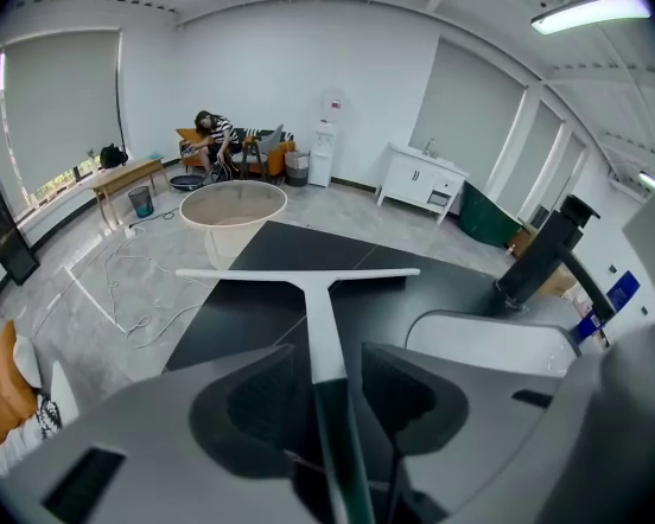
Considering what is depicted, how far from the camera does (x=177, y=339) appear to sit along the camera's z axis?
67.6cm

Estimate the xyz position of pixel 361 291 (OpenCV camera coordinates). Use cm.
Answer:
(3.2, 2.8, 16.9)

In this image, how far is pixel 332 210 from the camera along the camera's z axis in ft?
6.252

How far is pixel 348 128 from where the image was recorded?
2.063m

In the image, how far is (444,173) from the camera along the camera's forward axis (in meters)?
1.809

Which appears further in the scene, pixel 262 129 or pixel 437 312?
pixel 262 129

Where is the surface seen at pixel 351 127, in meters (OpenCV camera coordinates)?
(0.326, -1.804, 2.045)

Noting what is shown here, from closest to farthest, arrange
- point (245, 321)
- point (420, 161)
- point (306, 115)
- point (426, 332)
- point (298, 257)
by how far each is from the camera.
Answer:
point (245, 321)
point (426, 332)
point (298, 257)
point (420, 161)
point (306, 115)

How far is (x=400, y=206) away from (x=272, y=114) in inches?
88.64

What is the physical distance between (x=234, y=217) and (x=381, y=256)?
4.159 feet

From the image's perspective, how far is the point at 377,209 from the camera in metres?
2.139

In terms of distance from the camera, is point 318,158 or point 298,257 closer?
point 298,257

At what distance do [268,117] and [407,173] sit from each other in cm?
206.6

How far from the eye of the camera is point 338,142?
220.5cm

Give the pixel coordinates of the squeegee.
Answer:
(324, 312)

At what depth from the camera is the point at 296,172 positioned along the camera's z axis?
208.8 cm

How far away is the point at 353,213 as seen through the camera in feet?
6.351

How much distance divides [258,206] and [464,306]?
128.9 cm
